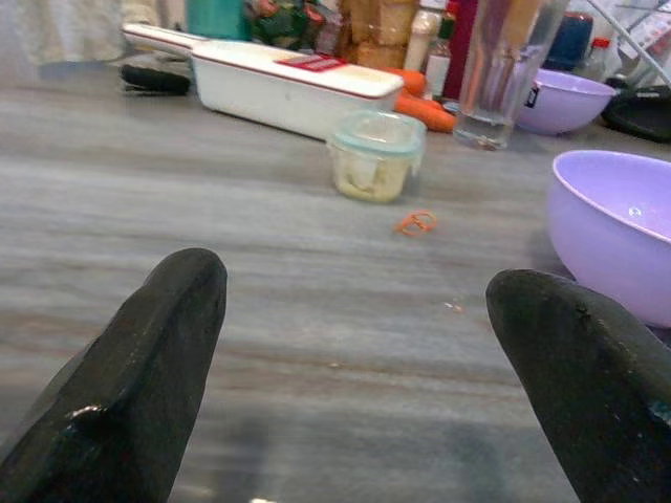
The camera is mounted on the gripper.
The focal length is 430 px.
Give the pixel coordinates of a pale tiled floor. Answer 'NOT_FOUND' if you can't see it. NOT_FOUND
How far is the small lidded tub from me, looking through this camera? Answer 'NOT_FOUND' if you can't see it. approx. 286 millimeters
